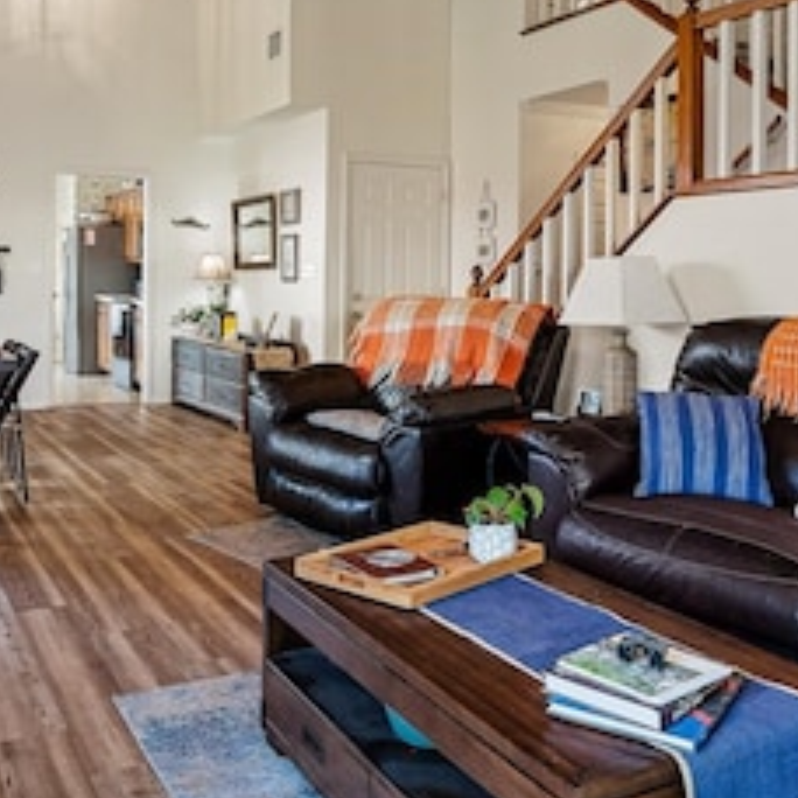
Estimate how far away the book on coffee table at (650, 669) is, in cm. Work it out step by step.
Edge pixels: (545, 686), (734, 674)
Actual size: about 31.9 cm
Size in the image = sqrt((734 - 545)^2 + (686 - 674)^2) = 189 px
Focal length: about 980 px
Depth = focal length * actual size / size in the image = 980 * 31.9 / 189 = 165.4 cm
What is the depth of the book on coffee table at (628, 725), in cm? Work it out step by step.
Edge pixels: (545, 703), (740, 697)
Actual size: about 31.6 cm
Size in the image = sqrt((740 - 545)^2 + (703 - 697)^2) = 195 px
Depth = focal length * actual size / size in the image = 980 * 31.6 / 195 = 158.8 cm
